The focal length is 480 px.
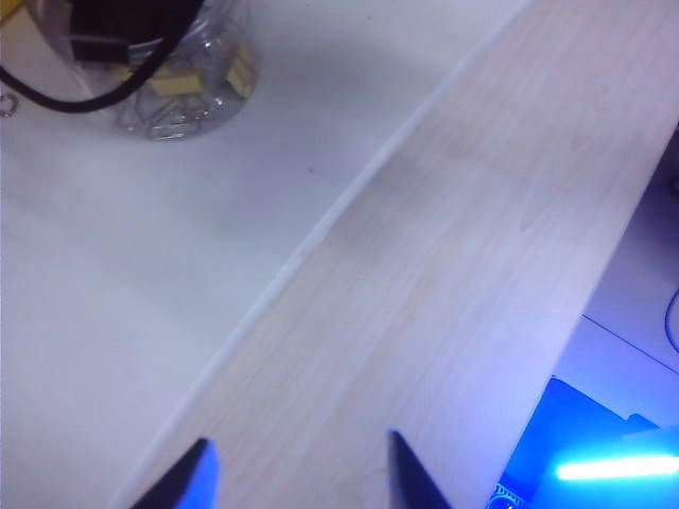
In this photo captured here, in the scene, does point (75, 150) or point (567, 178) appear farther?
point (567, 178)

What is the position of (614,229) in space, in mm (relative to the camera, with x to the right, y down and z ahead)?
(179, -18, 326)

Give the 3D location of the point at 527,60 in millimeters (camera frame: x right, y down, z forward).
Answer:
(136, -148, 368)

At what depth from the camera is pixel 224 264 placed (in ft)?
0.803

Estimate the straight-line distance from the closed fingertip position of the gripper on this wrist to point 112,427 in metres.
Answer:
0.162

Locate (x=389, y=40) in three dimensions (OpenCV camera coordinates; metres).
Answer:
(0.025, -0.131, 0.294)

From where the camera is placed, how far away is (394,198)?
0.326m

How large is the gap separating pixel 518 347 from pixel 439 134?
156mm

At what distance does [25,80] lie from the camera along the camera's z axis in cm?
27.4

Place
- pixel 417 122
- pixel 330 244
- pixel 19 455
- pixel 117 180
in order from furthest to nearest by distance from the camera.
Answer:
pixel 330 244 > pixel 417 122 > pixel 117 180 > pixel 19 455

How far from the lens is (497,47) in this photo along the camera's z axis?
0.371 m

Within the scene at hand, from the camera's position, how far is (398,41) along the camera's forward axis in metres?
0.294

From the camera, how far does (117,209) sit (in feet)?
0.827

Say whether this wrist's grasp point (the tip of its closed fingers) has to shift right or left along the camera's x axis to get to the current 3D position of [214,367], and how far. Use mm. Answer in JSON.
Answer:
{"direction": "left", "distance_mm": 54}

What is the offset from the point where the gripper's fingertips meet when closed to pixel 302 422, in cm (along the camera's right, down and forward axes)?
(-1.7, 5.8, 18.3)

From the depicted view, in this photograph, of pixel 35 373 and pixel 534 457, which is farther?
pixel 534 457

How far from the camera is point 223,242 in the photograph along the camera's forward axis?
249 millimetres

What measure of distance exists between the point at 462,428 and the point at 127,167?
9.34 inches

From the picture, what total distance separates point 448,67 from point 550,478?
0.721 meters

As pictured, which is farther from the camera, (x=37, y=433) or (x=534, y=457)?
(x=534, y=457)

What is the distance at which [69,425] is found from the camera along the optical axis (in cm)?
21.8

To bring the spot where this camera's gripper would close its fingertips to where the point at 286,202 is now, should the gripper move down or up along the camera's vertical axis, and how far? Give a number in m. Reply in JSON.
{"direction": "up", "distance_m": 0.067}

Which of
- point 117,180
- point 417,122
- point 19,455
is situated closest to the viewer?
point 19,455

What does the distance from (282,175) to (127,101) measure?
9.8 cm

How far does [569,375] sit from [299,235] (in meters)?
1.011

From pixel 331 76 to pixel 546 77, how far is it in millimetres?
180

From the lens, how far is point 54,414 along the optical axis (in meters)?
0.219
